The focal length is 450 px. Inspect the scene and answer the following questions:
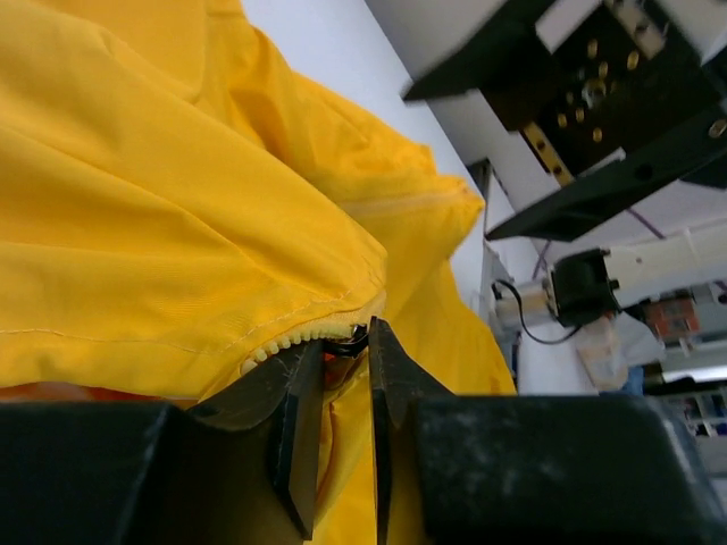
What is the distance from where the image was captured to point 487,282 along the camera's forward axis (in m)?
0.672

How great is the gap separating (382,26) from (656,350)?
904 millimetres

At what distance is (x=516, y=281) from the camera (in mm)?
784

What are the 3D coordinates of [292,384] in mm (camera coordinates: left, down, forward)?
(15, 23, 90)

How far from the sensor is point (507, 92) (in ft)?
0.970

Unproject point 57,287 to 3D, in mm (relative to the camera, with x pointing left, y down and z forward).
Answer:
(102, 5, 144)

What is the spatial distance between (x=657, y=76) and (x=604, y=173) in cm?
6.2

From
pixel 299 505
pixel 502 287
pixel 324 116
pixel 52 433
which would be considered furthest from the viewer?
pixel 502 287

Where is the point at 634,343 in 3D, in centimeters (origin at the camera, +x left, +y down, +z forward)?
(-61.2, 16.2, 101.4)

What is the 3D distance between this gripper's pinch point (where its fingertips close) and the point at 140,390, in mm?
71

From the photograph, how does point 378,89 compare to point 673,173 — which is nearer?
point 673,173

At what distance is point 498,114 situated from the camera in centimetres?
30.6

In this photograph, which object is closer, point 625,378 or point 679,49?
point 679,49

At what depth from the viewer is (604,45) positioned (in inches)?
9.84

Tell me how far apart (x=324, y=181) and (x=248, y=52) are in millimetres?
111

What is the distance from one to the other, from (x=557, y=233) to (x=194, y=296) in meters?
0.208

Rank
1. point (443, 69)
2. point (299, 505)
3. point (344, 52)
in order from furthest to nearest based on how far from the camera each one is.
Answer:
point (344, 52) → point (443, 69) → point (299, 505)

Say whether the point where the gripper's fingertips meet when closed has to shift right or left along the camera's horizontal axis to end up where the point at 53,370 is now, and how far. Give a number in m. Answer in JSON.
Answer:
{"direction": "left", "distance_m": 0.090}

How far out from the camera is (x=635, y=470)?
0.032 metres

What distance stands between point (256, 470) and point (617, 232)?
97.2 centimetres

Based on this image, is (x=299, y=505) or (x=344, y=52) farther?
(x=344, y=52)

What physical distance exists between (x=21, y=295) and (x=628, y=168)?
26.7 cm

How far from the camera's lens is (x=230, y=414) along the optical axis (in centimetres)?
7.3

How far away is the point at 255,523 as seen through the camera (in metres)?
0.062

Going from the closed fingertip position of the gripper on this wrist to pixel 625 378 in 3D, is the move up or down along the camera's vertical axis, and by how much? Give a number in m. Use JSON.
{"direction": "down", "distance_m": 0.224}

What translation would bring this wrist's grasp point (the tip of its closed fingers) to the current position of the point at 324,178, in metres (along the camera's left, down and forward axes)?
(0.028, -0.094, 0.209)

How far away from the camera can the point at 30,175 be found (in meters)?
0.153
